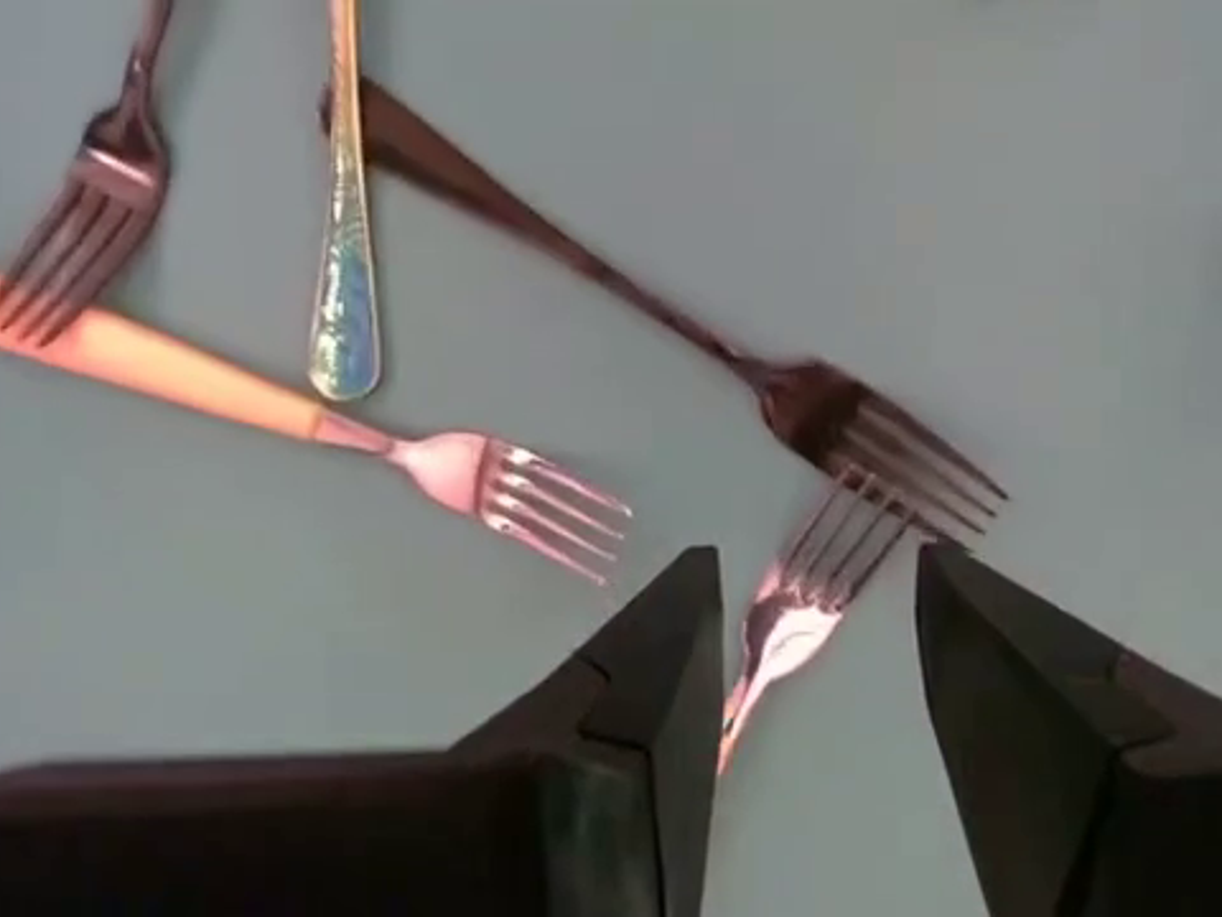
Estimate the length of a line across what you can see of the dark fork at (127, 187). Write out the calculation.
True size ~ 2.6 cm
Edge pixels: (75, 159), (160, 205)
Apparent size = sqrt((160 - 75)**2 + (205 - 159)**2) = 97 px
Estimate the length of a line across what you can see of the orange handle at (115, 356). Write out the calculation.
True size ~ 1.7 cm
Edge pixels: (108, 379), (127, 321)
Apparent size = sqrt((127 - 108)**2 + (379 - 321)**2) = 61 px
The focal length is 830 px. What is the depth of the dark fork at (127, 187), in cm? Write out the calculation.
Distance = focal length * true size / apparent size = 830 * 2.6 / 97 = 22.2 cm
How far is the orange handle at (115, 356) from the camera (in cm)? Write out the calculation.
Distance = focal length * true size / apparent size = 830 * 1.7 / 61 = 23.1 cm
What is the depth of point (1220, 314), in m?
0.22
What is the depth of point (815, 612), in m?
0.23
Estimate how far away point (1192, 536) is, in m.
0.22
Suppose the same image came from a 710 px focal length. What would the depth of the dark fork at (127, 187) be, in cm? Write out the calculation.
Distance = focal length * true size / apparent size = 710 * 2.6 / 97 = 19.0 cm
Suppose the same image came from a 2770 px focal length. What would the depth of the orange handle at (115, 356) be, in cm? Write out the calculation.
Distance = focal length * true size / apparent size = 2770 * 1.7 / 61 = 77.2 cm
